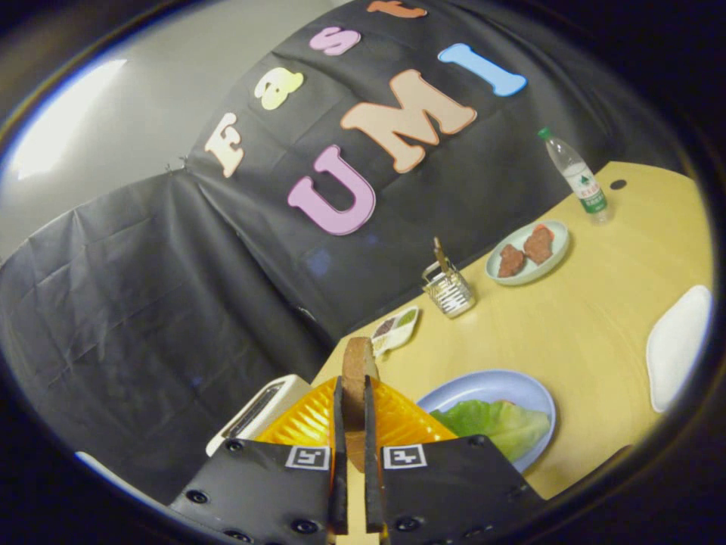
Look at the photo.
**Question:** what is distance of the blue plate seen at <472, 386> to the camera
Report lengths in inches.
**Answer:** 10.3

**Question:** Tell me the distance from the viewpoint to the orange tray seen at <321, 424>. Report lengths in inches.
**Answer:** 3.4

**Question:** How far into the scene is pixel <556, 327>, counting from the camera? Report lengths in inches.
**Answer:** 10.2

**Question:** Camera-wise, pixel <269, 334> or pixel <528, 156>, which is closer?
**Answer:** pixel <528, 156>

**Question:** How much depth separates pixel <445, 228> from pixel <326, 344>? Report lengths in inches.
**Answer:** 10.3

**Question:** How much larger is the depth of pixel <226, 199> than that of pixel <170, 242>? Report lengths in inches.
**Answer:** 7.9

**Question:** what is distance between the orange tray seen at <321, 424> and the blue plate seen at <472, 386>
Report lengths in inches.
**Answer:** 9.9

**Question:** distance pixel <556, 327> and pixel <528, 156>
Report lengths in inches.
**Answer:** 25.3

